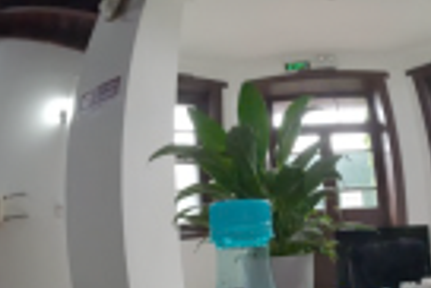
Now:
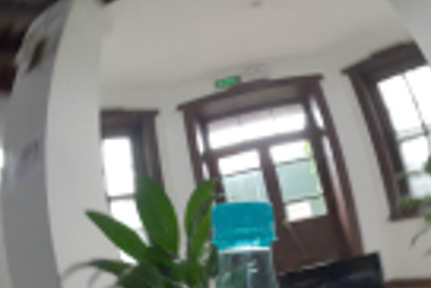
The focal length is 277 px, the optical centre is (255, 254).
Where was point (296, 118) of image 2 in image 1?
[359, 111]
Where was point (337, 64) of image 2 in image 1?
[403, 65]
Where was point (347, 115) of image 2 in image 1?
[408, 115]
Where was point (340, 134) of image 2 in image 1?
[399, 132]
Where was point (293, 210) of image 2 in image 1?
[345, 198]
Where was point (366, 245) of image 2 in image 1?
hidden
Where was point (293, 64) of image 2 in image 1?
[360, 59]
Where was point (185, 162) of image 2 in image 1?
hidden
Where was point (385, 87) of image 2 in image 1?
out of view
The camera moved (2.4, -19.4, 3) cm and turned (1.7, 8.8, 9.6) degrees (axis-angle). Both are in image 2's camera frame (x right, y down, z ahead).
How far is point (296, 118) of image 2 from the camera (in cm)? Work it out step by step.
Same point in image 1: (359, 111)
Lens distortion: too large to triangulate
Depth ≈ 355.8 cm
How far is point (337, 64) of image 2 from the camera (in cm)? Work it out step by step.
Same point in image 1: (403, 65)
Lens distortion: too large to triangulate
Depth ≈ 304.8 cm
